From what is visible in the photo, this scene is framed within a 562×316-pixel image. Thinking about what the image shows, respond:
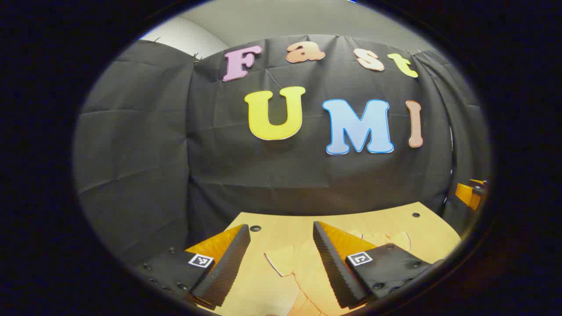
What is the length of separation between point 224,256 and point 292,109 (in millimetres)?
832

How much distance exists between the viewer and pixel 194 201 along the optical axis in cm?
87.5

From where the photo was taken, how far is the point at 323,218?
2.197 feet

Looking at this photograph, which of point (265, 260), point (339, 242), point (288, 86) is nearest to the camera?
point (339, 242)

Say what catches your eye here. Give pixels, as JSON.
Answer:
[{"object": "pale yellow cloth shirt", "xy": [302, 272]}, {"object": "pale wooden tabletop", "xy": [421, 228]}]

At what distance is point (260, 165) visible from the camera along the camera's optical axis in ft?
2.622

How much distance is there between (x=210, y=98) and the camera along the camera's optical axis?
88.9cm

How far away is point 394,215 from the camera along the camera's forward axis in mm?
504

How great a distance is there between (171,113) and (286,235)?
116.8cm

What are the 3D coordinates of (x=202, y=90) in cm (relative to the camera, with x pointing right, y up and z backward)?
(-65.7, 66.9, -89.5)

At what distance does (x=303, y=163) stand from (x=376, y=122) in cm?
50.3

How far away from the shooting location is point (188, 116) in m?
0.890

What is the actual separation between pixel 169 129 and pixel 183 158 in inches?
10.56

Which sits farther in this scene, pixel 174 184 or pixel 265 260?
pixel 174 184

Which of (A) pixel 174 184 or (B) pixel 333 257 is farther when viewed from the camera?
(A) pixel 174 184

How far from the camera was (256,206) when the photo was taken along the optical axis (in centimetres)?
80.0

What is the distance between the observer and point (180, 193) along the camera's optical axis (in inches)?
30.25

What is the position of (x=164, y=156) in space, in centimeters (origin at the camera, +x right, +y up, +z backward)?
(-76.6, 3.6, -68.3)
